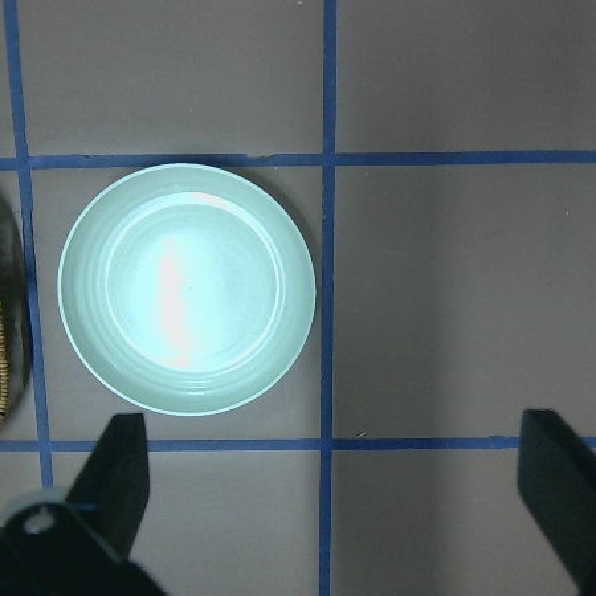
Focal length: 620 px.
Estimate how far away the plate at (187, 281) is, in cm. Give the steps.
Real size ≈ 19.8 cm
Edges: (57, 290), (314, 290)
Size in pixels = 314 - 57 = 257 px
Depth = focal length * real size / size in pixels = 620 * 19.8 / 257 = 47.8 cm
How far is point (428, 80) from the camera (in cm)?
47.2
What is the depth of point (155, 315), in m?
0.499
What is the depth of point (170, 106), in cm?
47.6
